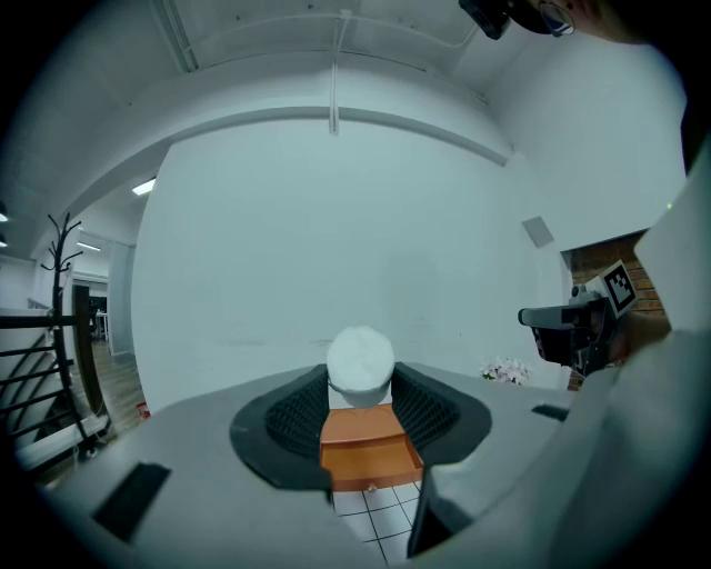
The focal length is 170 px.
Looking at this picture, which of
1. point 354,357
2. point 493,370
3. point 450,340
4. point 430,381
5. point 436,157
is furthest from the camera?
point 436,157

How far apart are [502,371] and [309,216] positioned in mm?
904

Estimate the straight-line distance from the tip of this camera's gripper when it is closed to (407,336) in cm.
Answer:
56.1

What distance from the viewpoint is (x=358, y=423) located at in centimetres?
40.6

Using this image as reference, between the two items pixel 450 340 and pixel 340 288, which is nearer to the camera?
pixel 340 288

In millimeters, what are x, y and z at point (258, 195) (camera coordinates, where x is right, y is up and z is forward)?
(-404, 363, 577)

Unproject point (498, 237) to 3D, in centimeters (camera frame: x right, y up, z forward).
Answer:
(78.5, 26.2, 75.8)

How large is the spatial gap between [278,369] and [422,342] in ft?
1.834

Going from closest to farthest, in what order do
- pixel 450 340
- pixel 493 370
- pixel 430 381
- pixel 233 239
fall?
pixel 430 381 < pixel 493 370 < pixel 233 239 < pixel 450 340

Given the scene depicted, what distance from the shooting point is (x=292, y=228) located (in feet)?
1.930

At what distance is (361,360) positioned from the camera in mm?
87

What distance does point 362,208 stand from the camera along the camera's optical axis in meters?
0.639

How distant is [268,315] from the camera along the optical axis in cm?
54.7

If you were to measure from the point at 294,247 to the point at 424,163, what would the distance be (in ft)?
2.507

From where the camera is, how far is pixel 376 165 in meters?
0.672

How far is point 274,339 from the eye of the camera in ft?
1.781

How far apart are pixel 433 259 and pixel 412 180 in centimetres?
38.9

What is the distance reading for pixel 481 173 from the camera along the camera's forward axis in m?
0.798

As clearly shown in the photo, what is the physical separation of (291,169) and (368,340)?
2.590 feet

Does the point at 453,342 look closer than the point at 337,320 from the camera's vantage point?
No

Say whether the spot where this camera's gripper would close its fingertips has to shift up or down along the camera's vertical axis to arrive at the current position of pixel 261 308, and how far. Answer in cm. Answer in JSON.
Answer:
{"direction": "down", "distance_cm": 3.3}

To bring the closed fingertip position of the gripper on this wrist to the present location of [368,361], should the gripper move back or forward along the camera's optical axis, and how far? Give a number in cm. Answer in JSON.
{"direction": "back", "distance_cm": 2.4}

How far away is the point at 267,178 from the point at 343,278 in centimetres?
54.0

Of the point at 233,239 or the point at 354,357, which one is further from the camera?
the point at 233,239

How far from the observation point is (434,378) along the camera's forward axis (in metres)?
0.069

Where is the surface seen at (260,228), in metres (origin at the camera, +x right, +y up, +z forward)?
(-0.369, 0.212, 0.569)

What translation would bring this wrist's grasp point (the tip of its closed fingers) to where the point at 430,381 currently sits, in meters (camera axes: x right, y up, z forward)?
(0.025, 0.009, -0.044)
